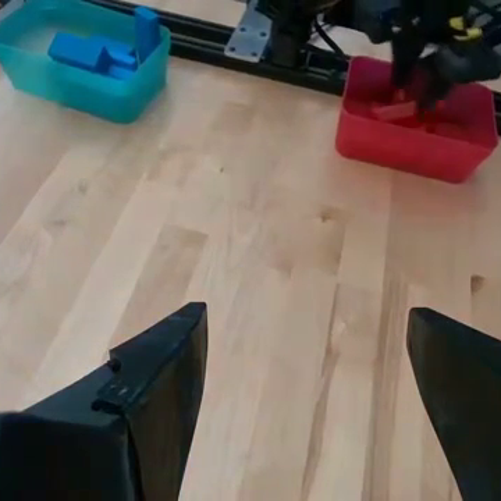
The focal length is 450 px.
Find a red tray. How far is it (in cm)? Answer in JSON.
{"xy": [440, 148], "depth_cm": 52.8}
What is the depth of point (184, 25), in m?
0.667
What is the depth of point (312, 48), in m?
0.649
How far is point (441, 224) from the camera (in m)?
0.529
